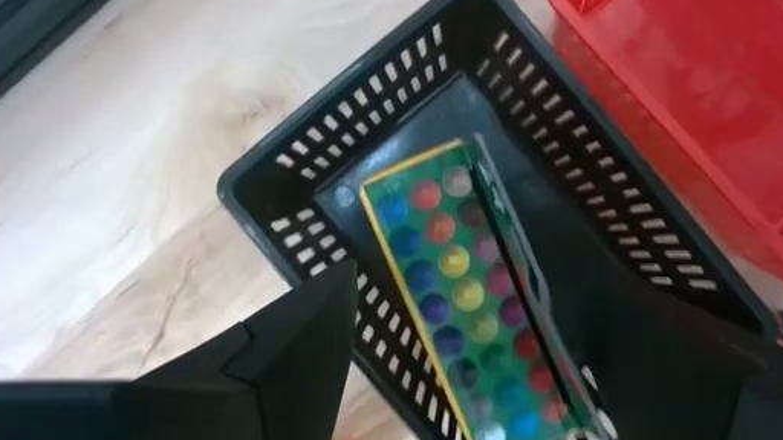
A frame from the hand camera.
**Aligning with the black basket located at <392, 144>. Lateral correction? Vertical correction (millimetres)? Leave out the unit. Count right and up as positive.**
(-24, 4)

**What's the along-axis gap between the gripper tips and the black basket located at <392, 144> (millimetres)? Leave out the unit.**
108

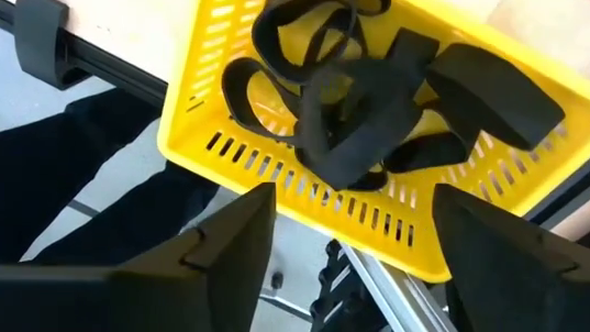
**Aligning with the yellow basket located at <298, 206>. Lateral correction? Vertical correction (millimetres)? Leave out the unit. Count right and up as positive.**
(-22, -37)

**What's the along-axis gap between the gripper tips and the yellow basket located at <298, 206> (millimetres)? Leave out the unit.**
54

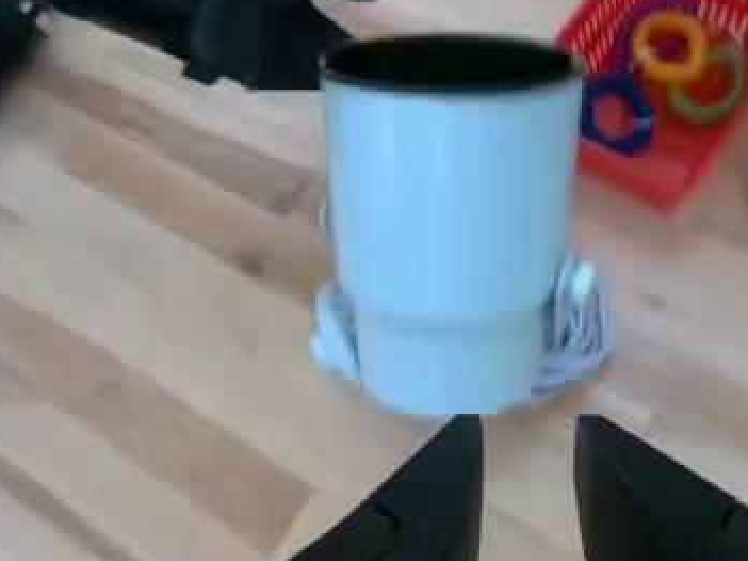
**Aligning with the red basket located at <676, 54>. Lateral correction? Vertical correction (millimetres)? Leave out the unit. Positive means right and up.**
(120, 62)

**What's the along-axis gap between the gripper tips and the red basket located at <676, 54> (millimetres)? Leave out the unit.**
362

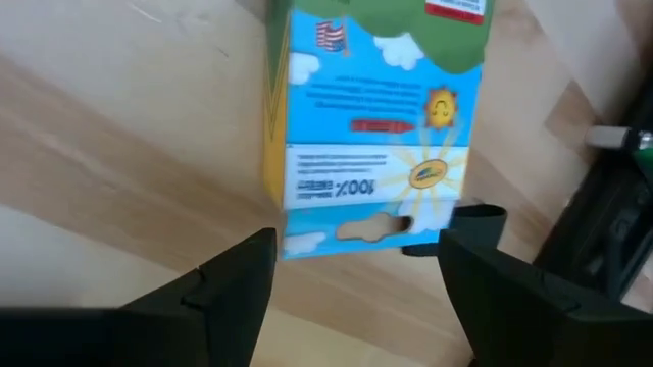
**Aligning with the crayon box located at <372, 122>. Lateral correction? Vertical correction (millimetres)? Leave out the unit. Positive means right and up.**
(3, 39)

